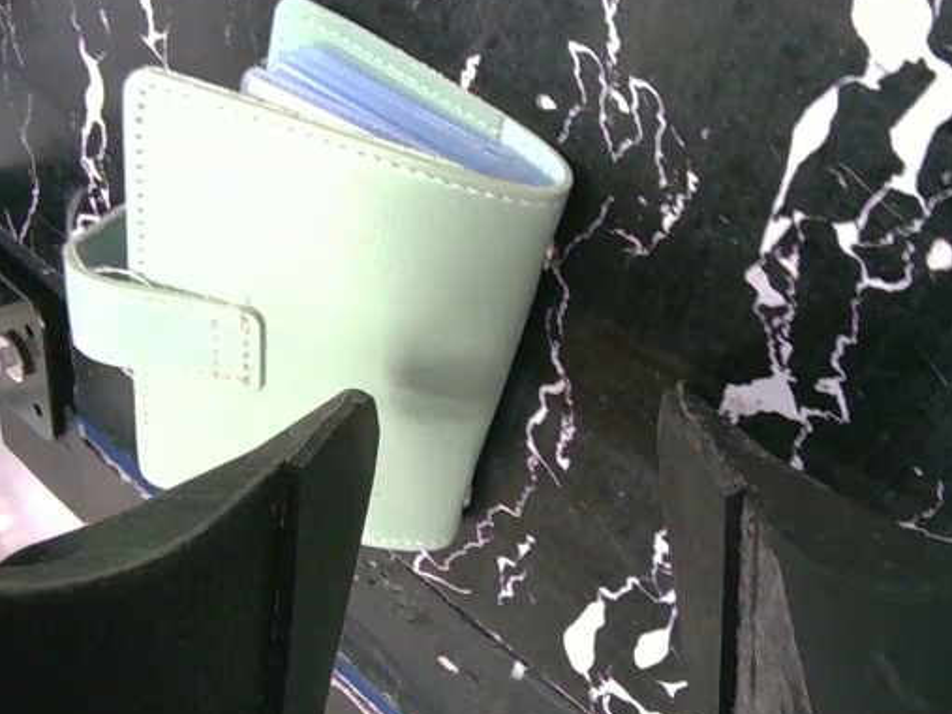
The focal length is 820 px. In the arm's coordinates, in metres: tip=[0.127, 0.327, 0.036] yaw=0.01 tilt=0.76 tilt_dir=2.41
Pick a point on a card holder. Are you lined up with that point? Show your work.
Card holder: at (307, 267)
Going straight down, the gripper lands at: (579, 364)
Error right in the image ≈ -0.036 m
Error up in the image ≈ 0.024 m
Image right, in the arm's axes = (cos(yaw), sin(yaw)) = (cos(0.01), sin(0.01)) = (1.000, 0.010)
Image up, in the arm's axes = (-sin(yaw), cos(yaw)) = (-0.010, 1.000)
Move = error right × image right + error up × image up = -0.036 × (1.000, 0.010) + 0.024 × (-0.010, 1.000) = (-0.036, 0.024) m
Target = tip + move = (0.127, 0.327) + (-0.036, 0.024) = (0.091, 0.351) m
Length of the move = √((-0.036)² + 0.024²) = 0.043 m
Lined up (within 0.02 m)? 0.043 ≥ 0.02, so no
